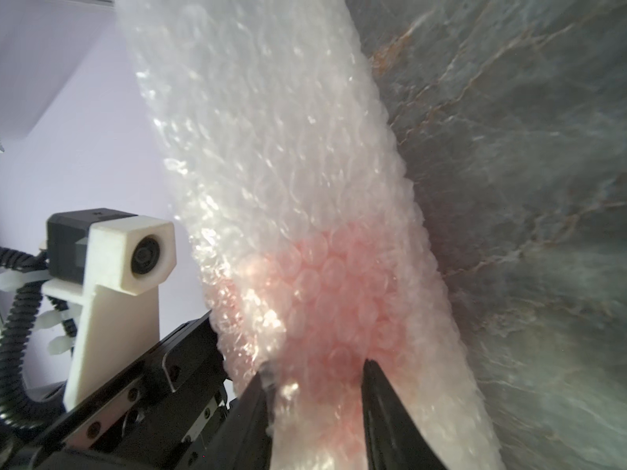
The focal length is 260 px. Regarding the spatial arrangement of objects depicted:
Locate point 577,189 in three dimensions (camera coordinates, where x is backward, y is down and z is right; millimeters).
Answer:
(-77, -13, 78)

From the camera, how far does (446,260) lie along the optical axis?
0.386ft

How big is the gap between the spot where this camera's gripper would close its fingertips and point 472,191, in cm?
8.8

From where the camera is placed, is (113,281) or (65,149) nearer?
(113,281)

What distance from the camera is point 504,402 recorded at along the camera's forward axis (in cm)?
11.2

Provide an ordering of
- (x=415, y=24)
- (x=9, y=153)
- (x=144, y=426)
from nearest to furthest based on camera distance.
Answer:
1. (x=415, y=24)
2. (x=144, y=426)
3. (x=9, y=153)

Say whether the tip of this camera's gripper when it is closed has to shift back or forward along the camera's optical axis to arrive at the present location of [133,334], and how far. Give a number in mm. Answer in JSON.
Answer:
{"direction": "forward", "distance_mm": 32}

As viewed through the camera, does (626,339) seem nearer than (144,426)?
Yes

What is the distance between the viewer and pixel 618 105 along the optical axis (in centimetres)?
6.7

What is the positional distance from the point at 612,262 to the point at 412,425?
0.072 metres

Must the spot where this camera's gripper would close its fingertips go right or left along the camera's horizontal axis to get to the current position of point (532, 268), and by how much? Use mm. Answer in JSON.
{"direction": "right", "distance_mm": 75}

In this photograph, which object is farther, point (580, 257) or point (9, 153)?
point (9, 153)

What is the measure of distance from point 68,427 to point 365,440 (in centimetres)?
11.9

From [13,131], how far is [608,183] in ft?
2.633

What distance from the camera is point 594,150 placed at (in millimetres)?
72

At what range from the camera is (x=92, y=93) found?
542 mm

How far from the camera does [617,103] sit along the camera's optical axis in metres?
0.067

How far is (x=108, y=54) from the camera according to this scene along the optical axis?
0.547 metres

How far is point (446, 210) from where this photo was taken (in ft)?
0.366

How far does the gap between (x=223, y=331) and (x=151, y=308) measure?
0.061 m

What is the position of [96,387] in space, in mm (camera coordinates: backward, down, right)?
(-120, 64, -98)

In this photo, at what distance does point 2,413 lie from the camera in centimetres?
11.3

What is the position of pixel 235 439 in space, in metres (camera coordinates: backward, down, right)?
(-0.062, 0.044, -0.018)

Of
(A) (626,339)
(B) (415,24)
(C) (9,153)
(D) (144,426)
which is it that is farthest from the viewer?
(C) (9,153)

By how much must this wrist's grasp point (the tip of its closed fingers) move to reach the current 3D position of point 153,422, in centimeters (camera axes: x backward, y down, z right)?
(-3.0, 3.4, -7.7)

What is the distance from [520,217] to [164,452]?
0.182 meters
